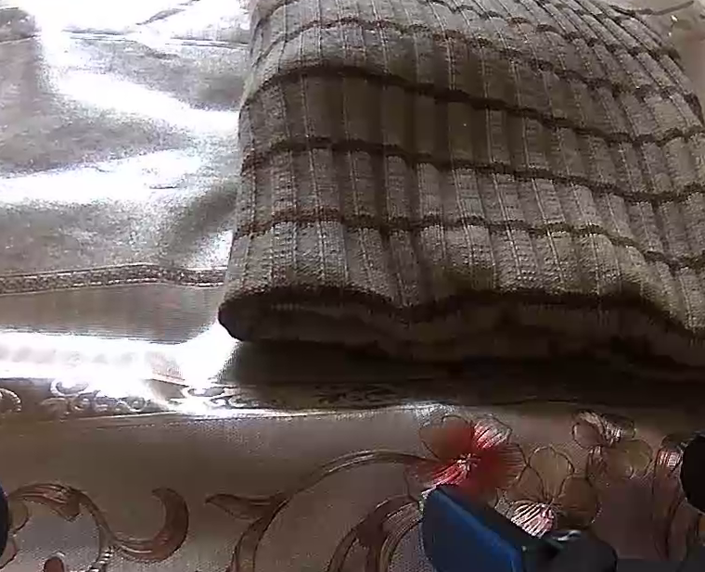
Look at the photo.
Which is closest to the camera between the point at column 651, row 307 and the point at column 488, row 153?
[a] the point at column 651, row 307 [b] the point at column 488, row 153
[a]
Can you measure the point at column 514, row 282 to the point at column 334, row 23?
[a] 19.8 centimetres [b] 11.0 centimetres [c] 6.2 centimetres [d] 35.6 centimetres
[b]
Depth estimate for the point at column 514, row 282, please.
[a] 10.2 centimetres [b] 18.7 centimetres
[b]
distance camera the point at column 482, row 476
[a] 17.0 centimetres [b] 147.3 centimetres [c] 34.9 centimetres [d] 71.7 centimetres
[a]
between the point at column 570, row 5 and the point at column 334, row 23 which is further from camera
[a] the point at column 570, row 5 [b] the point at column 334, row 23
[a]
